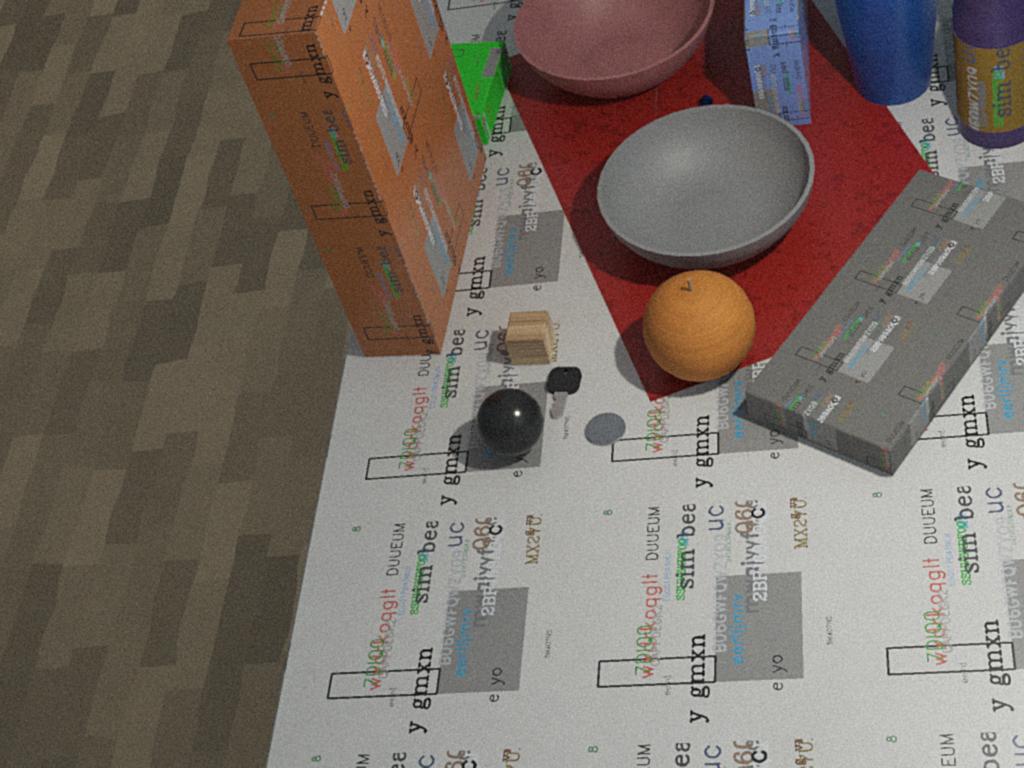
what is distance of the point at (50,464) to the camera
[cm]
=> 246.4
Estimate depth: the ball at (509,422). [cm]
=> 108.1
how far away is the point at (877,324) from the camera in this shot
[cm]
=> 108.1
